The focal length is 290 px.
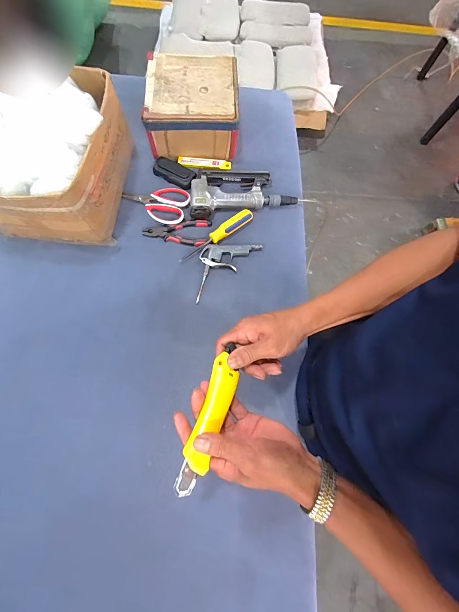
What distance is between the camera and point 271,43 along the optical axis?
155.5 centimetres

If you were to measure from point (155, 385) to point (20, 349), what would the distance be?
0.274m

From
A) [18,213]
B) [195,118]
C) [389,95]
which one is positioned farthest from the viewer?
[389,95]

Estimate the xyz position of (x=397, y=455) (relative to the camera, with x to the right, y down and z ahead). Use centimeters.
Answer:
(15.2, 13.0, 29.6)

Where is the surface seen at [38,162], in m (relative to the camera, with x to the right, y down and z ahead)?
(-0.334, -0.253, 0.454)

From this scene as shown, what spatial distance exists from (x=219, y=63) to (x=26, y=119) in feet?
1.487

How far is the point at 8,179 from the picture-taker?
0.450 m

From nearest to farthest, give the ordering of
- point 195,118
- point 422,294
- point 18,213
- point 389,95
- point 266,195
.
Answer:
point 422,294 → point 18,213 → point 195,118 → point 266,195 → point 389,95

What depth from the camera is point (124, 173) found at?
63.1 cm

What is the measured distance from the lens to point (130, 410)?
0.570 meters

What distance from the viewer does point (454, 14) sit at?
118.2cm

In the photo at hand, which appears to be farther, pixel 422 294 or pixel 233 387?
pixel 233 387

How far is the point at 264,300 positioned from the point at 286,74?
174.8 centimetres

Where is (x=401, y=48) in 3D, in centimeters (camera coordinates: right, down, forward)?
(125.7, -189.1, 184.2)

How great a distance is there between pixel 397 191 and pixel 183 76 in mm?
1489

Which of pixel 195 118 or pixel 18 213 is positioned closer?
pixel 18 213

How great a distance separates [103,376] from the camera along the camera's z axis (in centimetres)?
58.5

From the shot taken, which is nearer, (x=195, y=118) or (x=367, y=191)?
(x=195, y=118)

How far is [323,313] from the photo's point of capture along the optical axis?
398mm

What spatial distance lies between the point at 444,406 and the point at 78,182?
549 mm

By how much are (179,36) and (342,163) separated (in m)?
1.265

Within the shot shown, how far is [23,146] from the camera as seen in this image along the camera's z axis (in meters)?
0.454

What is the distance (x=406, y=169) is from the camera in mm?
1637
